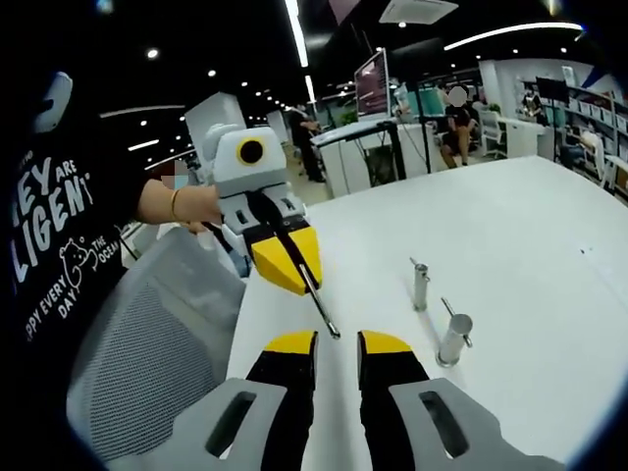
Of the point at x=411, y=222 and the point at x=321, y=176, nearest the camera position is the point at x=411, y=222.
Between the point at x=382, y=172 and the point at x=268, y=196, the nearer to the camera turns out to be the point at x=268, y=196.
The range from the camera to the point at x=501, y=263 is 0.2 metres.
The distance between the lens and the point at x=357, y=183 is 2.0 metres.
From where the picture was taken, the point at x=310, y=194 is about 3.0 metres away.
